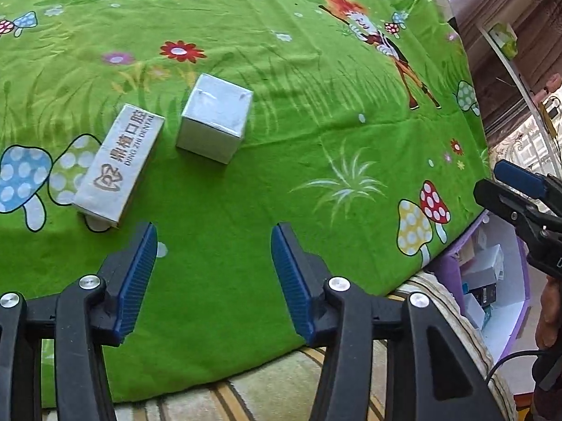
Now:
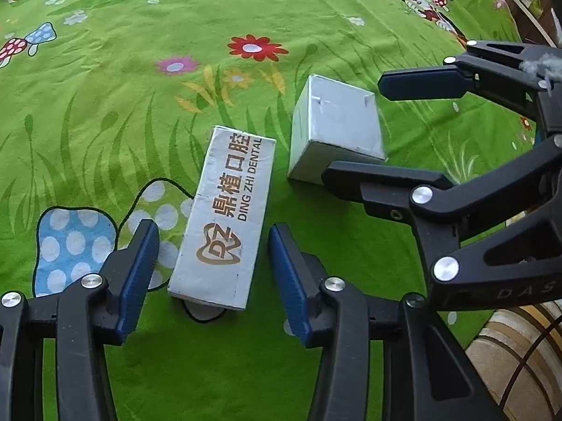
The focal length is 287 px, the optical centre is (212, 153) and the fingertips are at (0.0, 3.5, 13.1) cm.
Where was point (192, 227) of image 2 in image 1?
[95, 165]
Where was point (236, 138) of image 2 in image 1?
[137, 113]
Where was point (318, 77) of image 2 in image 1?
[207, 76]
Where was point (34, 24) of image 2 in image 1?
[22, 11]
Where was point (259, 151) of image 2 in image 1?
[150, 123]
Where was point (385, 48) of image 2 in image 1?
[302, 62]
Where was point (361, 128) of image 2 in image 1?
[228, 114]
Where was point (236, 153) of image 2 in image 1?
[134, 122]
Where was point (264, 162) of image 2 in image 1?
[152, 131]
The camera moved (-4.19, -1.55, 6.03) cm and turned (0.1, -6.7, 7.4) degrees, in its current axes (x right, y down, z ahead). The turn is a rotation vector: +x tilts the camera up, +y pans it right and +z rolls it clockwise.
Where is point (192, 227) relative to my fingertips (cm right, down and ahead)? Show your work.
Same point in image 1: (95, 165)
Lens distortion: too large to triangulate
Depth by eye ≈ 11.1 cm
Right of the camera = (x − centre x) × depth ÷ focal length = (192 − 212) × 11.1 ÷ 287 = -0.8 cm
Down from the camera = (y − centre y) × depth ÷ focal length = (227 − 153) × 11.1 ÷ 287 = 2.9 cm
Offset = (right, down, depth) − fingertips = (-0.8, 2.9, 11.1) − (0.0, 3.5, 13.1) = (-0.8, -0.6, -2.0) cm
Between the fingers? maybe
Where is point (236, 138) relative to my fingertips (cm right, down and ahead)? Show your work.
Same point in image 1: (137, 113)
Lens distortion: small
Corrected for the turn = (137, 113) rotated by (-0.1, 6.7, -7.4) degrees = (168, 122)
Disparity in x = 168 − 236 = -68 px
Pixels from centre = 168 − 212 = -44 px
Depth = (focal length × move right − pixels from centre × move ahead) ÷ disparity = (287 × (-4.19) − (-44) × 6.03) ÷ (-68) = (-1202.53 − (-265.32)) ÷ (-68) = -937.21 ÷ (-68) = 13.8 cm
Right of the camera = (x − centre x) × depth ÷ focal length = (236 − 212) × 13.8 ÷ 287 = 1.2 cm
Down from the camera = (y − centre y) × depth ÷ focal length = (138 − 153) × 13.8 ÷ 287 = -0.7 cm
Offset = (right, down, depth) − fingertips = (1.2, -0.7, 13.8) − (0.0, 3.5, 13.1) = (1.2, -4.2, 0.7) cm
Between the fingers? no
